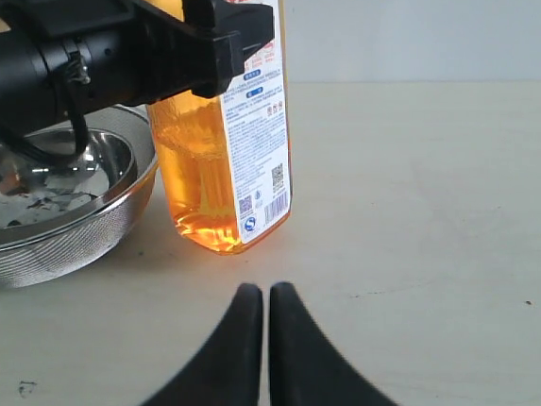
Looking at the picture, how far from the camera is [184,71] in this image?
224mm

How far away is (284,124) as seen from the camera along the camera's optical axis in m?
0.31

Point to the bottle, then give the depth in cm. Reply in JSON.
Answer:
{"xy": [221, 173], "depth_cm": 29.5}

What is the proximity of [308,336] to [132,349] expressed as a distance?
24.0cm

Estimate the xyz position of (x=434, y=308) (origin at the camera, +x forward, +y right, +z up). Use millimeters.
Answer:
(318, 111, -71)

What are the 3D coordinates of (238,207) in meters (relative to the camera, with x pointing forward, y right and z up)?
(0.313, -0.022, -0.003)

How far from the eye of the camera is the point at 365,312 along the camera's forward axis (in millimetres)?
318

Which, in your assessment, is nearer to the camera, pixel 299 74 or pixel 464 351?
pixel 464 351

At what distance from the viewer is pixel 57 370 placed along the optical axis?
0.947 feet

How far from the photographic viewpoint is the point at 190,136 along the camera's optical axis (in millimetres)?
285

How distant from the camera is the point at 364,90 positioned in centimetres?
63.3

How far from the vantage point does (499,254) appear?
1.180ft

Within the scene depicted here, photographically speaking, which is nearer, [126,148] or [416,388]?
[416,388]

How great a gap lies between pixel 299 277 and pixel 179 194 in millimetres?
107

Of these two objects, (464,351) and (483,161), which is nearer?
(464,351)

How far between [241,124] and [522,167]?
1.039 ft

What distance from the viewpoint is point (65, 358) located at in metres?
0.30

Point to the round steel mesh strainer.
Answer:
[57, 240]

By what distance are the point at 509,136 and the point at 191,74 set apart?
16.38 inches
